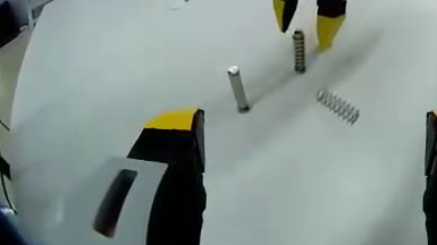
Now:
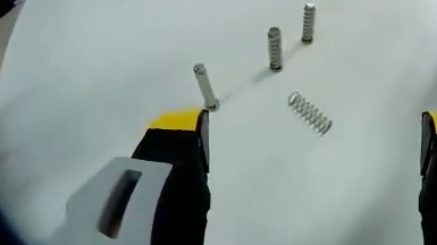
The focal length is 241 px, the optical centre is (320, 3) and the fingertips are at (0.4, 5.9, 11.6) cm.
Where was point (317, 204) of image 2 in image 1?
[346, 199]
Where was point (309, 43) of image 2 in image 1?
[328, 47]
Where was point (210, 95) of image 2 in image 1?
[242, 97]
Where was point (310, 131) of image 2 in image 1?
[339, 123]
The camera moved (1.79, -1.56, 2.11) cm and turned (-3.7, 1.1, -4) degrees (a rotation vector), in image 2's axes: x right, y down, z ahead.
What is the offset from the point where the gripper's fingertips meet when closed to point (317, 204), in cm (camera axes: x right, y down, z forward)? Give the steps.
Match in image 1: (346, 199)
Lens distortion: too large to triangulate
Estimated depth: about 14.5 cm
Right of the camera: about -0.2 cm
Down from the camera: about 16.4 cm
Offset = (right, down, depth) - fingertips = (-0.2, 16.4, 14.5) - (0.4, 5.9, 11.6) = (-0.6, 10.5, 2.9) cm
Between the fingers? no
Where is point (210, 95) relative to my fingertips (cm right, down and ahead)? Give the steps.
Match in image 1: (242, 97)
Lens distortion: too large to triangulate
Estimated depth: about 20.9 cm
Right of the camera: about -10.9 cm
Down from the camera: about 9.1 cm
Offset = (right, down, depth) - fingertips = (-10.9, 9.1, 20.9) - (0.4, 5.9, 11.6) = (-11.3, 3.2, 9.3) cm
Between the fingers? no
